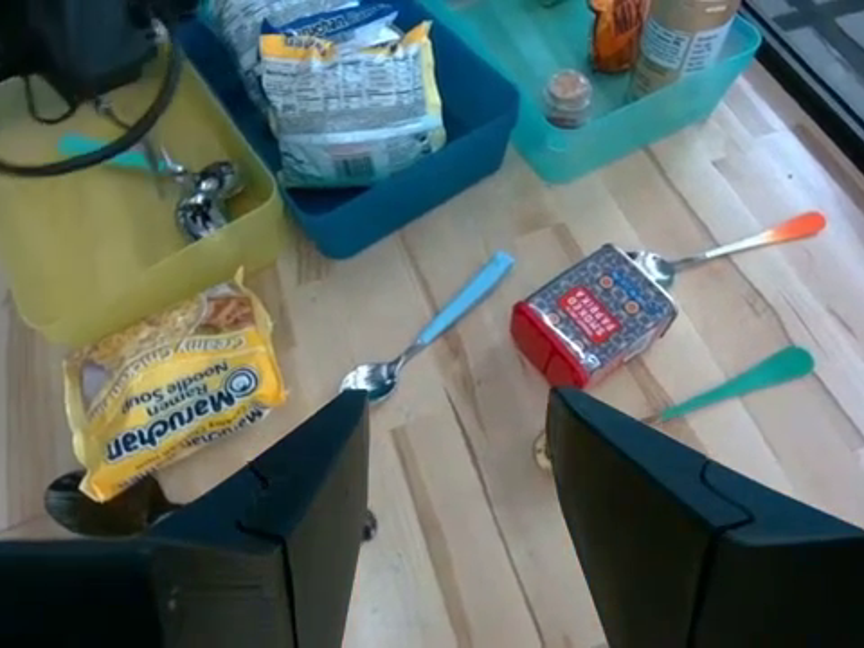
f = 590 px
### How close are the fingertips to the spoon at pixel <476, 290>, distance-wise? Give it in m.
0.307 m

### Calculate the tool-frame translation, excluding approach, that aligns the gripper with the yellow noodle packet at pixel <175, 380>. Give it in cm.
left: 16.0 cm / down: 10.7 cm

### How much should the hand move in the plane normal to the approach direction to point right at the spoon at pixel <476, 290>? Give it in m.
right: 0.031 m / down: 0.070 m

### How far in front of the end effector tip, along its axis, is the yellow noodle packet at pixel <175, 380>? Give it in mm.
230 mm

